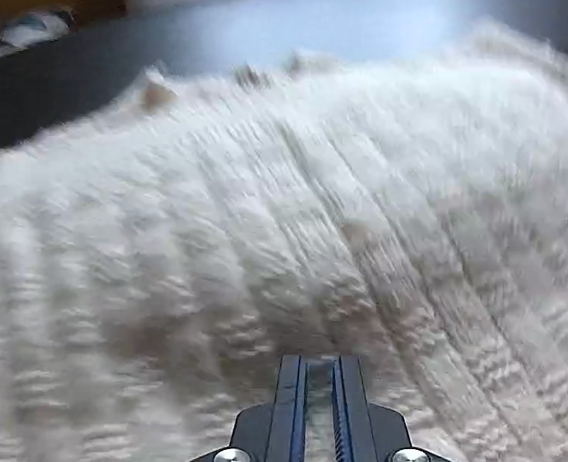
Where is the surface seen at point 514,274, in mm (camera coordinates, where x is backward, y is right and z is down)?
(-145, 78, 15)

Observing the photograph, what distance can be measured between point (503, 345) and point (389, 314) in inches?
1.48

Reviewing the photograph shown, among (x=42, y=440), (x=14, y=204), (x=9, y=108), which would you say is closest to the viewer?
(x=42, y=440)

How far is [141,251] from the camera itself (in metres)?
0.150

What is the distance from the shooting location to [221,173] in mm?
174

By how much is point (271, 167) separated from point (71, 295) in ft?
0.282

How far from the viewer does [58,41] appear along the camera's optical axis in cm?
38.7

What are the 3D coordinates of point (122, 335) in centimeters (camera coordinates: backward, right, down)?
(-13.4, -4.9, 3.1)

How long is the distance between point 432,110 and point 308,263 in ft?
0.336

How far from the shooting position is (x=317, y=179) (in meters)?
0.168

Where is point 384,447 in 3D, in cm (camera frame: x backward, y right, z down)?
(-8.1, 1.9, 4.2)

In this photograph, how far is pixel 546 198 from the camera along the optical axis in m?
0.166

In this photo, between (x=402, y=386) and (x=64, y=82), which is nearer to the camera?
(x=402, y=386)

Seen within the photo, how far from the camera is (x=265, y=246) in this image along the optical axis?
0.148m

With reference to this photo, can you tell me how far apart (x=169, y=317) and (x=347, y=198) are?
7.2cm

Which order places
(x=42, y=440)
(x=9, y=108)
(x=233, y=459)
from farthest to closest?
(x=9, y=108) > (x=42, y=440) > (x=233, y=459)

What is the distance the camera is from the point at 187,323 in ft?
0.443

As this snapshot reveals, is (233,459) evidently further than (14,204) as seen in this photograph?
No

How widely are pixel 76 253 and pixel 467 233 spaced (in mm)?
137

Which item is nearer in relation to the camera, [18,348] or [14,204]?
[18,348]

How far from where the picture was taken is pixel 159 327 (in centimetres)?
13.5

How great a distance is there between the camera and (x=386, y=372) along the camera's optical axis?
12.6 cm

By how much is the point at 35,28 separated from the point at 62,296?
28.22 inches
